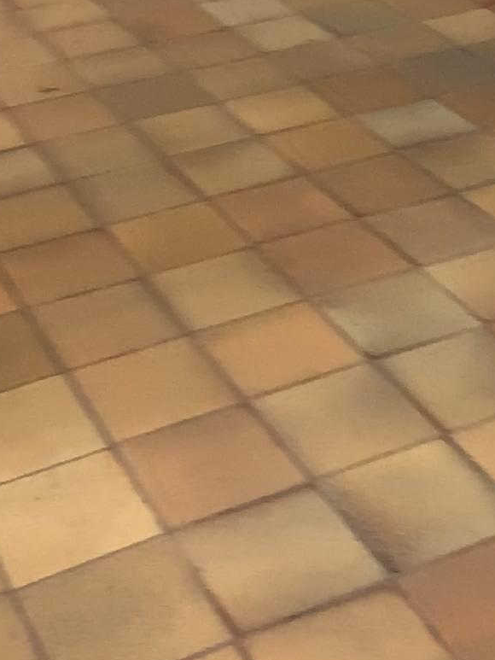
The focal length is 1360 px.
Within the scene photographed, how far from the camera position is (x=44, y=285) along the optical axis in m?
2.79

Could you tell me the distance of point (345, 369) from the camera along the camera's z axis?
8.19 ft

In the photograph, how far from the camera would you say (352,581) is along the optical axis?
205cm

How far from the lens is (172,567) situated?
2090mm

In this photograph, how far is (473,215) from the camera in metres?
2.97

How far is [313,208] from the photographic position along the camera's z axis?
3.01 m

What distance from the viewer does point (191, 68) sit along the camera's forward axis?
12.2 ft

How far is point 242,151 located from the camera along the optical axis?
3.28 m

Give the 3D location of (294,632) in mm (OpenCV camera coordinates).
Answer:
(67, 423, 1968)

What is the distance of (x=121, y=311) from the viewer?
8.83 ft
